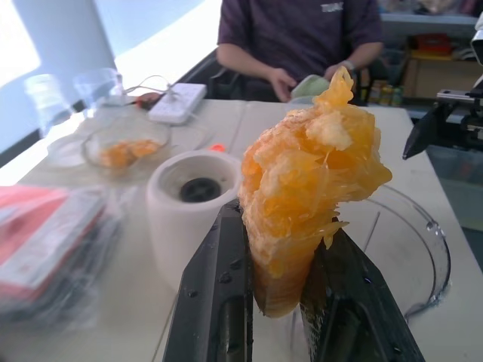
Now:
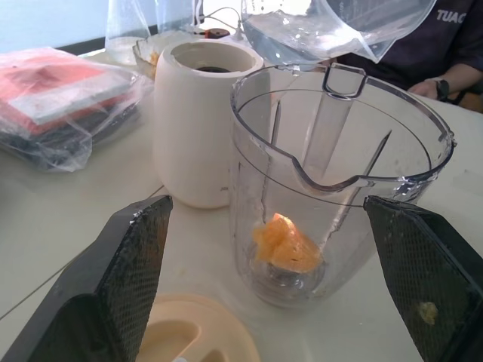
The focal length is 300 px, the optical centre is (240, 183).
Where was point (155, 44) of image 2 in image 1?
[99, 138]
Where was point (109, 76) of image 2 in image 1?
[75, 198]
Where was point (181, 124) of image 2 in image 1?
[191, 253]
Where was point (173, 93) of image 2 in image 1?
[177, 231]
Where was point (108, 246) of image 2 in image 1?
on the gripper
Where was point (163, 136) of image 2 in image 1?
[172, 264]
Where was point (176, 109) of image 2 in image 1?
[182, 243]
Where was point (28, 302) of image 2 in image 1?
out of view
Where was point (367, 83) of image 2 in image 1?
hidden
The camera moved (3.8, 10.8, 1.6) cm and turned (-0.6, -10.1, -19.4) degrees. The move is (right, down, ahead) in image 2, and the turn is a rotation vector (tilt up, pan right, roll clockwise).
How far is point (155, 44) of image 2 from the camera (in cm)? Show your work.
Same point in image 1: (99, 138)
Lens distortion: small
Corrected for the turn = (99, 138) rotated by (0.6, 10.1, 19.4) degrees = (180, 104)
Parallax in y = 104 - 44 = 60 px
Pixels from centre = 104 - 183 = -79 px
Depth = (focal length * move down - pixels from centre * move ahead) / parallax = (300 * 10.8 - (-79) * 1.6) / 60 = (3240 - (-126.4)) / 60 = 3366.4 / 60 = 56.1 cm
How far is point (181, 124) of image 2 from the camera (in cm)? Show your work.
Same point in image 1: (191, 253)
Lens distortion: small
Corrected for the turn = (191, 253) rotated by (0.6, 10.1, 19.4) degrees = (224, 237)
Parallax in y = 237 - 124 = 113 px
Pixels from centre = 237 - 183 = 54 px
Depth = (focal length * move down - pixels from centre * move ahead) / parallax = (300 * 10.8 - 54 * 1.6) / 113 = (3240 - 86.4) / 113 = 3153.6 / 113 = 27.9 cm
